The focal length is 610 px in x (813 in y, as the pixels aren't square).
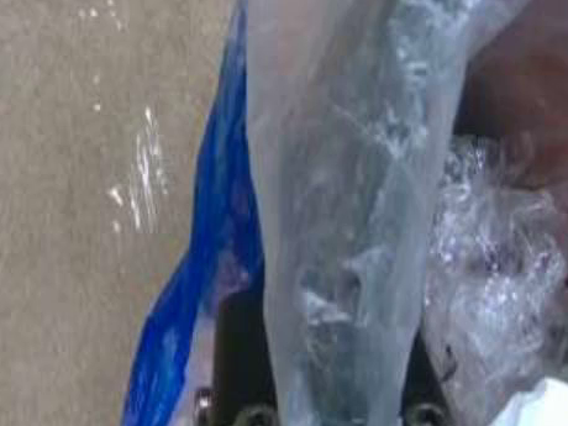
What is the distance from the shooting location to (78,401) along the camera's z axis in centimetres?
37.3

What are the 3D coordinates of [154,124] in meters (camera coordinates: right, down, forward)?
(-0.089, -0.045, 0.412)

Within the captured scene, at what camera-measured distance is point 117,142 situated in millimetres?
401

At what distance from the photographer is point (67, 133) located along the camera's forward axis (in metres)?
0.391

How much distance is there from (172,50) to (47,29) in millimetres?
83

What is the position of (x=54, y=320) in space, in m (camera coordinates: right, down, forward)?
(-0.147, 0.051, 0.374)

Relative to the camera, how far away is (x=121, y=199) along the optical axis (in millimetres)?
397

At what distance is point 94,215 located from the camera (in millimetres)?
390

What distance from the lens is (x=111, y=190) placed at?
1.296ft

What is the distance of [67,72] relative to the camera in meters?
0.397

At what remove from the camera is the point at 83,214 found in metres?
0.387

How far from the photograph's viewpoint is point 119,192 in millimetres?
397

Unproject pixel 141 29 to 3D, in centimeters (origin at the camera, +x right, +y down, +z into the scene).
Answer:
(-9.9, -9.4, 41.7)
